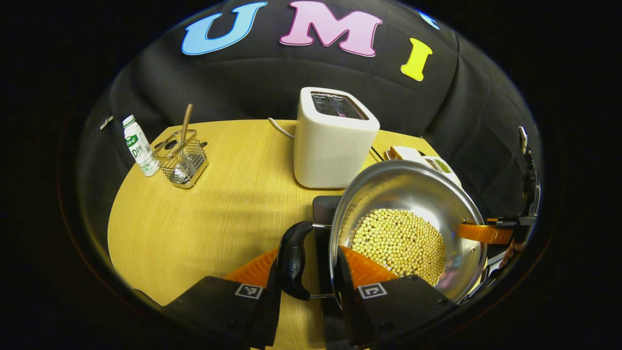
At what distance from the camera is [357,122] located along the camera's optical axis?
0.682 ft

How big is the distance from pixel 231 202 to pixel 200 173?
0.417 feet

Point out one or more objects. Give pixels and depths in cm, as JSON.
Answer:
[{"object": "pot", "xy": [406, 228], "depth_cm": 20.1}, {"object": "cooktop", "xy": [324, 206], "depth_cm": 21.5}]

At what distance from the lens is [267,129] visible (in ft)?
1.570

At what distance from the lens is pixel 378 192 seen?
8.43 inches

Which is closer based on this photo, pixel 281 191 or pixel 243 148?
pixel 281 191

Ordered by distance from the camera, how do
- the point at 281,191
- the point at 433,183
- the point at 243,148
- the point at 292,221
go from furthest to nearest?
the point at 243,148
the point at 281,191
the point at 292,221
the point at 433,183

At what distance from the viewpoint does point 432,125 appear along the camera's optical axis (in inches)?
26.81

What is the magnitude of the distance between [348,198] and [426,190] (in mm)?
171

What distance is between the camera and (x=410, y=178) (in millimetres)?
211

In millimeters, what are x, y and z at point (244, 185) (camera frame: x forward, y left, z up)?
(311, 147, -18)

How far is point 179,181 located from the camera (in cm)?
25.2

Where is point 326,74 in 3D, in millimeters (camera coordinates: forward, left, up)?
(471, -46, 445)

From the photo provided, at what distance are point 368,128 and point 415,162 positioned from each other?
0.311 ft

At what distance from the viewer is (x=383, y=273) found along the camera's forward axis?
82mm

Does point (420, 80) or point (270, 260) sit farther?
point (420, 80)

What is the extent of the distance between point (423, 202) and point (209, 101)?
30.16 inches

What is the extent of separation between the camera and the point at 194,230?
0.706 feet
